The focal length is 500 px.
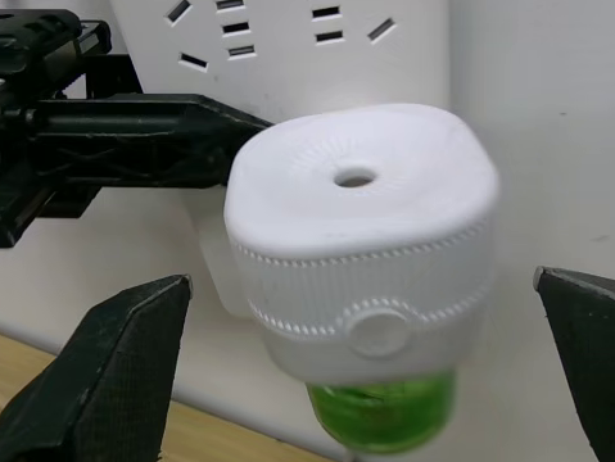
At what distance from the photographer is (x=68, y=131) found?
5.38 inches

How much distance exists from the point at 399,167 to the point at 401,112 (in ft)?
0.10

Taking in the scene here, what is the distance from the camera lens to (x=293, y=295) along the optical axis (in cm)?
9.4

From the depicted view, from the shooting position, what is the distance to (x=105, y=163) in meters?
0.14

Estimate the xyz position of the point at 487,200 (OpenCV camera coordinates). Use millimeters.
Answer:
(33, -6, 92)

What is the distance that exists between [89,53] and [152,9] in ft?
0.15

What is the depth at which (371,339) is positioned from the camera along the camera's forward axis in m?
0.10

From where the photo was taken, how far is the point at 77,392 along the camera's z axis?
0.06m

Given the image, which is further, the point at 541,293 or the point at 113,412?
the point at 541,293

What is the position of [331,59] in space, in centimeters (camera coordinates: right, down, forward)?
(0.7, -4.7, 13.8)

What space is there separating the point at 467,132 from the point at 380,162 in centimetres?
2.3

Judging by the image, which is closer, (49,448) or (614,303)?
(49,448)

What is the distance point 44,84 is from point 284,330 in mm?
105

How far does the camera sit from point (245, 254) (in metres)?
0.10

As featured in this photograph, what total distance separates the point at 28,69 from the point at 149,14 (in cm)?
3.6

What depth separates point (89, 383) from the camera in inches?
2.52

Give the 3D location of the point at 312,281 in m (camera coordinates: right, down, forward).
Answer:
(0.001, 0.009, 0.092)

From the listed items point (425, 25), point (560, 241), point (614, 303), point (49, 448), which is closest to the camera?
point (49, 448)

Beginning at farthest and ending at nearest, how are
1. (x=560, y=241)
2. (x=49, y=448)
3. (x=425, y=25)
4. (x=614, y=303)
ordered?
(x=560, y=241) → (x=425, y=25) → (x=614, y=303) → (x=49, y=448)

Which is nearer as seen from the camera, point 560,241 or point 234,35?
point 234,35

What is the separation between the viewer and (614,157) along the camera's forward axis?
167 mm

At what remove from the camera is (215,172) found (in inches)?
5.51
